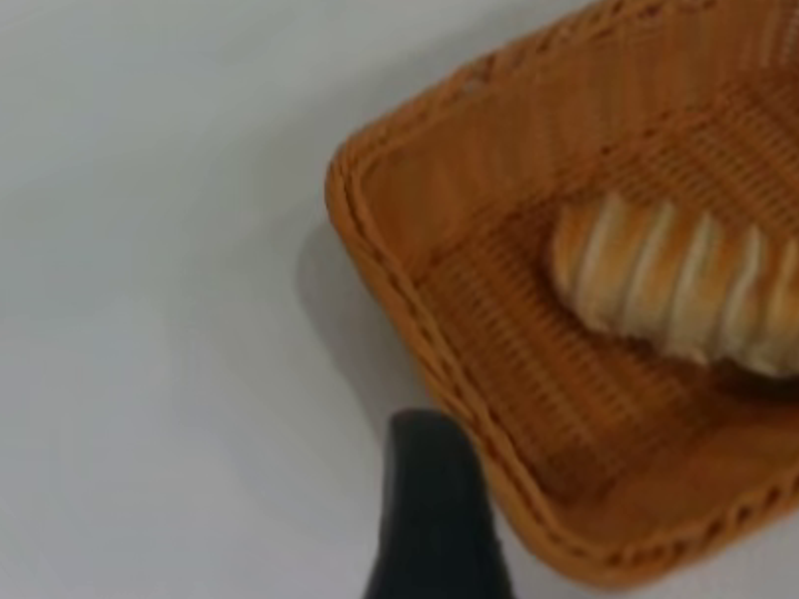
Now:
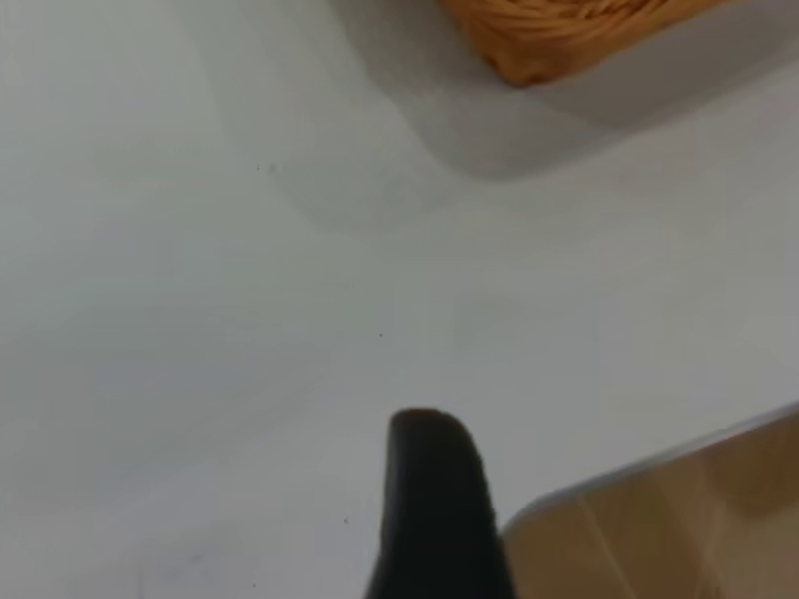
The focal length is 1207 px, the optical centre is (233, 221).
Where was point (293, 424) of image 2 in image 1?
out of view
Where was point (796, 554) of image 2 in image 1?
out of view
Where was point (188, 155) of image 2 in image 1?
[222, 594]
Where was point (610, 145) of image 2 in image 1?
[646, 592]
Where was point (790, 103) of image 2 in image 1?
out of view
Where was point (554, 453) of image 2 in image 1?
out of view
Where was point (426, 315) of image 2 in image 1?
out of view
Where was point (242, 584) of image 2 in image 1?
out of view
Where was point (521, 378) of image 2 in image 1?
out of view
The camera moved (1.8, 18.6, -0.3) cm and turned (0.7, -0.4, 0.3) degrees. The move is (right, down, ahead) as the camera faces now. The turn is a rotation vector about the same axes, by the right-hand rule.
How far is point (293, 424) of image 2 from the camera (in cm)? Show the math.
Match in image 1: out of view, so can't triangulate
Depth ≈ 43.9 cm
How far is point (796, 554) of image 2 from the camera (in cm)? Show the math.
Match in image 1: out of view, so can't triangulate
Depth ≈ 137.5 cm
